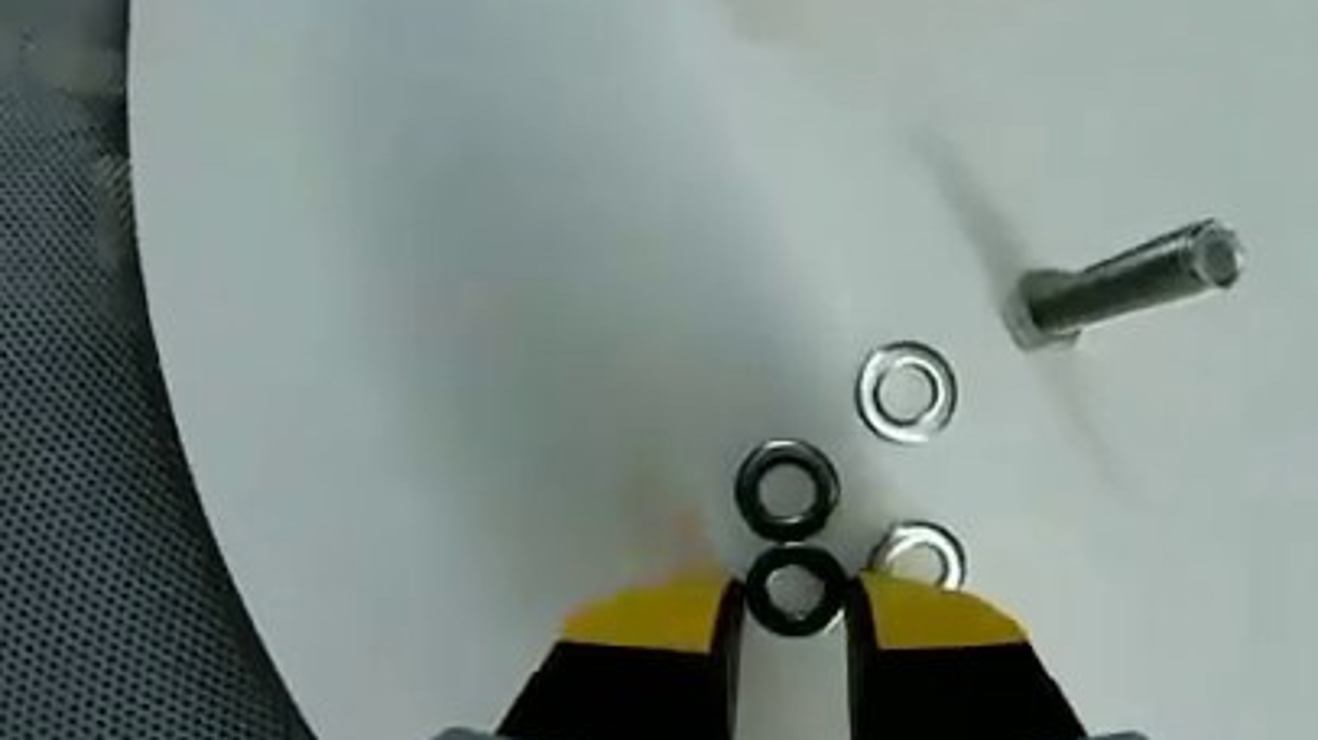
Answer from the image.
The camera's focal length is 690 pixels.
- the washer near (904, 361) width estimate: 1.9 cm
